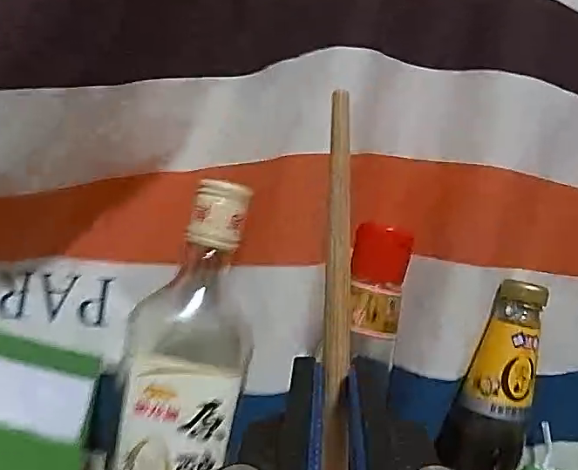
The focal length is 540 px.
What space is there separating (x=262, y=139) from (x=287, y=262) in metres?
0.077

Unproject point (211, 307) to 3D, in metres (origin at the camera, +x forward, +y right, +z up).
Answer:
(0.276, -0.041, -0.038)

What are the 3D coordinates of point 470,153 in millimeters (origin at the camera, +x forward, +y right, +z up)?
(327, 116, 52)

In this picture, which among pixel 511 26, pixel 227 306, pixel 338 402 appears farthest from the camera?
pixel 511 26

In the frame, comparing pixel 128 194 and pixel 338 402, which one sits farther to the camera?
pixel 128 194

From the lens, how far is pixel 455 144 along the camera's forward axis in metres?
0.334

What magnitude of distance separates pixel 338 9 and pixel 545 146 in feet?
0.531

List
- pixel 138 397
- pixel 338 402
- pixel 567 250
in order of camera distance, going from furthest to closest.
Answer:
pixel 567 250 → pixel 138 397 → pixel 338 402

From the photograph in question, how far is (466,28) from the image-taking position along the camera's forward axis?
0.331 meters

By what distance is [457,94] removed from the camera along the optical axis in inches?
13.18

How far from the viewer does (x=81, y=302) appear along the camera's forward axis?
33.6 centimetres

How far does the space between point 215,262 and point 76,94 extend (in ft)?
0.390

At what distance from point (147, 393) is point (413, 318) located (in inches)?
6.94

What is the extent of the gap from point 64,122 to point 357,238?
17.9 centimetres

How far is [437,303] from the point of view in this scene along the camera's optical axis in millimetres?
331

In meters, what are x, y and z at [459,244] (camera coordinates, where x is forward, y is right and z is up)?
(0.327, 0.108, -0.006)

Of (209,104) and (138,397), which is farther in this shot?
(209,104)

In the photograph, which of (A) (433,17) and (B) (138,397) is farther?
(A) (433,17)

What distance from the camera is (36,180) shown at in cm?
27.7

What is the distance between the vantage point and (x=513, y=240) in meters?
0.329

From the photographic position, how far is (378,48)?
313mm

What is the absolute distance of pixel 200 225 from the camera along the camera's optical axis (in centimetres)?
27.5

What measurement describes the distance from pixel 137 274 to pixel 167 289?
0.245 feet
